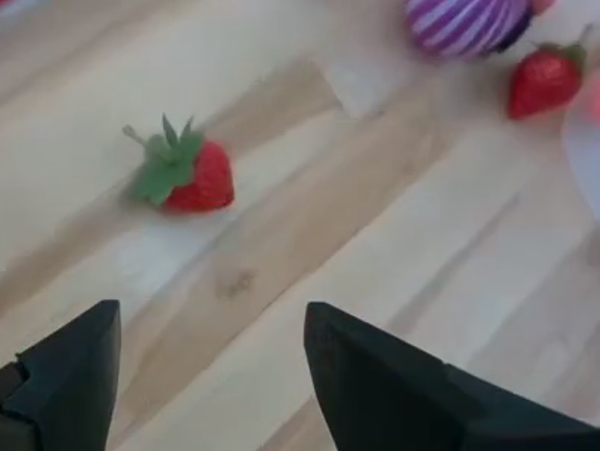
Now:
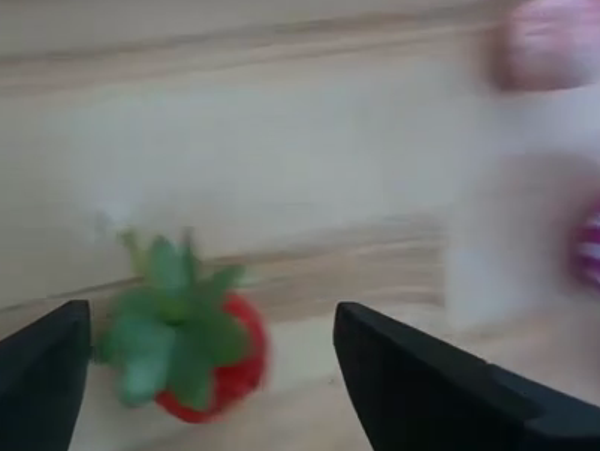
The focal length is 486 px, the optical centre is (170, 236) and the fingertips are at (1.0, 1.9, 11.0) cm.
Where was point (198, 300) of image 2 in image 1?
[182, 149]
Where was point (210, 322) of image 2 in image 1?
[189, 160]
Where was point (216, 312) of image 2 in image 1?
[194, 154]
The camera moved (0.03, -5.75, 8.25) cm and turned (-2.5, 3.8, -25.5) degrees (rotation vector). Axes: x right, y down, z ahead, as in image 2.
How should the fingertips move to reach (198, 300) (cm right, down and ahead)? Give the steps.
In image 1: (182, 149)
Lens distortion: small
Without the rotation = (182, 149) rotated by (2.5, -3.8, 25.5) degrees = (192, 135)
Shift in y = 135 - 300 = -165 px
Pixels from centre = 135 - 236 = -101 px
Depth = (focal length * move down - pixels from centre * move ahead) / shift = (486 * (-5.75) - (-101) * 8.25) / (-165) = (-2794.5 - (-833.25)) / (-165) = -1961.25 / (-165) = 11.9 cm
Right of the camera = (x - centre x) * depth / focal length = (198 - 170) * 11.9 / 486 = 0.7 cm
Down from the camera = (y - centre y) * depth / focal length = (300 - 236) * 11.9 / 486 = 1.6 cm
From the fingertips = (right, down, depth) - fingertips = (0.7, 1.6, 11.9) - (1.0, 1.9, 11.0) = (-0.3, -0.3, 0.9) cm
Is that point where the fingertips would close? maybe
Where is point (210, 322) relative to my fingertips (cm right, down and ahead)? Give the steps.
In image 1: (189, 160)
Lens distortion: small
Without the rotation = (189, 160) rotated by (2.5, -3.8, 25.5) degrees = (194, 148)
Shift in y = 148 - 322 = -174 px
Pixels from centre = 148 - 236 = -88 px
Depth = (focal length * move down - pixels from centre * move ahead) / shift = (486 * (-5.75) - (-88) * 8.25) / (-174) = (-2794.5 - (-726)) / (-174) = -2068.5 / (-174) = 11.9 cm
Right of the camera = (x - centre x) * depth / focal length = (210 - 170) * 11.9 / 486 = 1.0 cm
Down from the camera = (y - centre y) * depth / focal length = (322 - 236) * 11.9 / 486 = 2.1 cm
From the fingertips = (right, down, depth) - fingertips = (1.0, 2.1, 11.9) - (1.0, 1.9, 11.0) = (0.0, 0.2, 0.9) cm
Is that point where the fingertips would close? maybe
